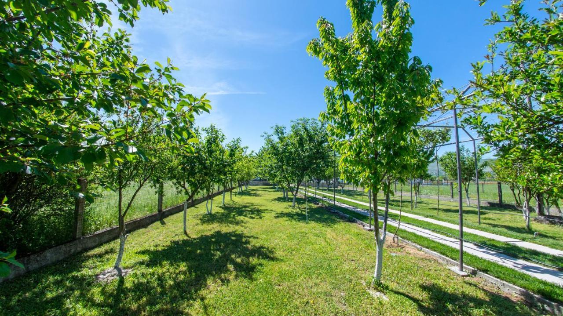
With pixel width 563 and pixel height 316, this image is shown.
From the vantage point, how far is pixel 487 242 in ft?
24.3

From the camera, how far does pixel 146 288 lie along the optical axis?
15.2 feet

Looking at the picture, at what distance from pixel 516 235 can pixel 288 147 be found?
13011 millimetres

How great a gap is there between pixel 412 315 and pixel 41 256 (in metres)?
9.23

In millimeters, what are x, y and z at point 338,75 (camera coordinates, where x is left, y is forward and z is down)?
(-1321, 4598, -1903)

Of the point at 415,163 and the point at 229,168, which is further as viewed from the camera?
the point at 229,168

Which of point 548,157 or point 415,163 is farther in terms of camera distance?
point 415,163

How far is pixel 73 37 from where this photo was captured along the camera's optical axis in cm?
269

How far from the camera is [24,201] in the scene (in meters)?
5.52

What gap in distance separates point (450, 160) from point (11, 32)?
81.6ft

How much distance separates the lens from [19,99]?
1.90 m

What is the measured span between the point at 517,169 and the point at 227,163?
477 inches

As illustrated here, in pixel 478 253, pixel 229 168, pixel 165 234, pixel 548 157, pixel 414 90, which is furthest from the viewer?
pixel 229 168

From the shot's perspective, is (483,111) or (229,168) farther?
(229,168)

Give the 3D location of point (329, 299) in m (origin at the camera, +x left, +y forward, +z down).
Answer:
(-1.02, 4.24, 3.01)

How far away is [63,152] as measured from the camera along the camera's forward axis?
123 cm

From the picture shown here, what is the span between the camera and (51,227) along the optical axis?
6.10 meters

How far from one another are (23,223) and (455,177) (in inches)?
1047

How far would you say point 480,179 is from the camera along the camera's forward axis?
17.8 metres

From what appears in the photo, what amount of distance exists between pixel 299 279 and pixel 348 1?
6.66 m

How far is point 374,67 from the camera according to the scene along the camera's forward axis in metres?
4.18

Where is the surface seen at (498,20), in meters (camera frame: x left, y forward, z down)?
(-3.25, 3.00, -2.06)

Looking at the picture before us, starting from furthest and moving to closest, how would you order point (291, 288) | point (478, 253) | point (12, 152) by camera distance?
1. point (478, 253)
2. point (291, 288)
3. point (12, 152)
